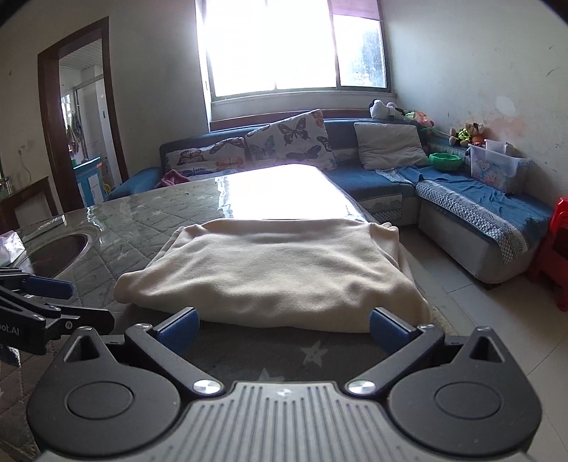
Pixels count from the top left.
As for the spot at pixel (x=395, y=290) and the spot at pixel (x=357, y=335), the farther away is the spot at pixel (x=357, y=335).
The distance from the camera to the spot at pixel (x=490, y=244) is 96.1 centimetres.
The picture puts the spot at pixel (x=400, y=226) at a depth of 161.9 centimetres.
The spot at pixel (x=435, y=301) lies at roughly 21.0 centimetres from the camera.
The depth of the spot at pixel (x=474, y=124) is 150.0 centimetres.
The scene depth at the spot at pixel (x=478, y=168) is 142.0 centimetres.
